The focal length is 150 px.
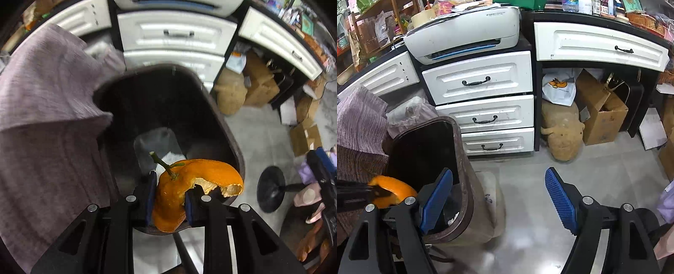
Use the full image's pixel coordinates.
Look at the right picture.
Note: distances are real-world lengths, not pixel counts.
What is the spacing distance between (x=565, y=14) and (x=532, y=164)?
751 mm

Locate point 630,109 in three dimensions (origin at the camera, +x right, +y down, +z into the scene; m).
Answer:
(0.823, -0.167, 0.738)

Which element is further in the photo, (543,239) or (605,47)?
(543,239)

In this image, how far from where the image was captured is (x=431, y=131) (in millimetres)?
380

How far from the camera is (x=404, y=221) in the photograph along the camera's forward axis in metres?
0.054

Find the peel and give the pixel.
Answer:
[392, 189]

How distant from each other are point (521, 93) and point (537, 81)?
0.087m

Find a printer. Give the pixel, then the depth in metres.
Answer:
(464,35), 0.391 metres

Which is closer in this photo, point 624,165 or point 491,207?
point 491,207

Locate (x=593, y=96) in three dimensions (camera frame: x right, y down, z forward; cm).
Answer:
(48.9, -22.1, 72.5)

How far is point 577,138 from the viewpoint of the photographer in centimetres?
72.4

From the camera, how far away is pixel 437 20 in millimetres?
345

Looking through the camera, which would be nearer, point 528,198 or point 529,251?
point 529,251

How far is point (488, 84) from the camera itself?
56.5 centimetres

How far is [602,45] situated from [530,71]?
0.317 m

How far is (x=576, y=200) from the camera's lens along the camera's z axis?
0.076 m

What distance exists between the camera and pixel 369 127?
0.786ft

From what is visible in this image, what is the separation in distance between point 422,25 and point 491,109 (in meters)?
0.443

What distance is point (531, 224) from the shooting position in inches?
24.77

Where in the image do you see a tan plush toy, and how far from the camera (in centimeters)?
(561, 132), 72.3 centimeters
